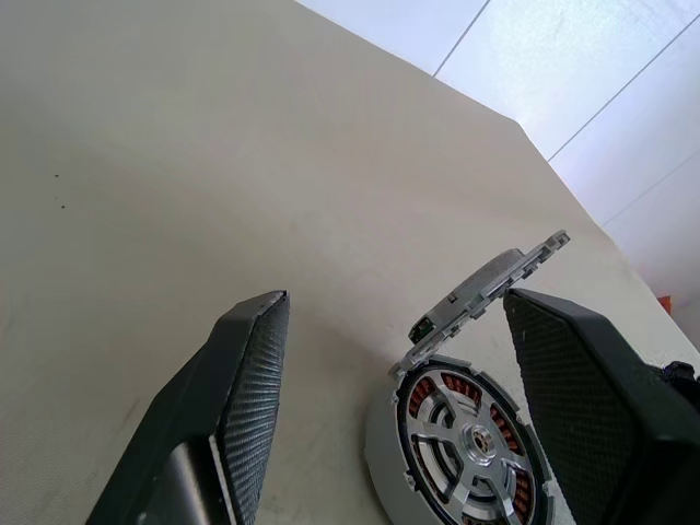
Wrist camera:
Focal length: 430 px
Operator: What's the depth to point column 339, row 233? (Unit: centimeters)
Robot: 29.9 centimeters
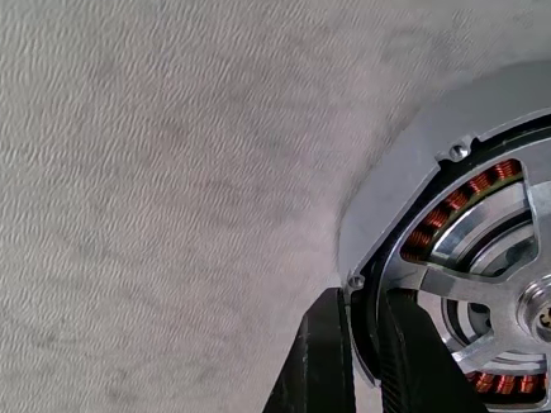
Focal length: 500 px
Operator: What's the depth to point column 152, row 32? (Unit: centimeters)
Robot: 10.7 centimeters
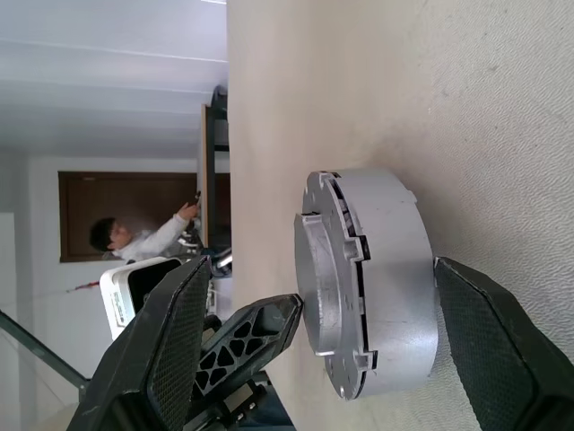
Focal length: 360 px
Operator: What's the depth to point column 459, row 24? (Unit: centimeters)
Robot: 11.8 centimeters
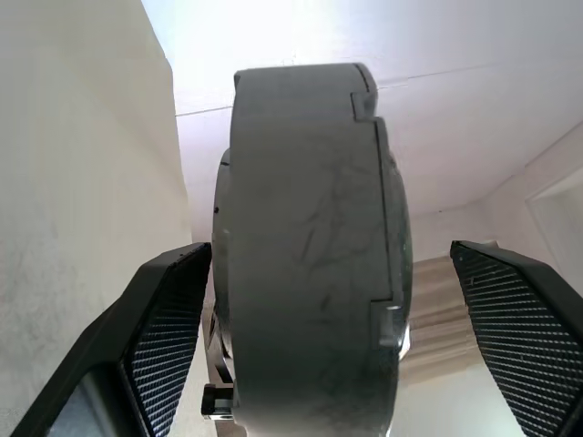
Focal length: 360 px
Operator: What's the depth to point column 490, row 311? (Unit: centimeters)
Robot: 8.5 centimeters
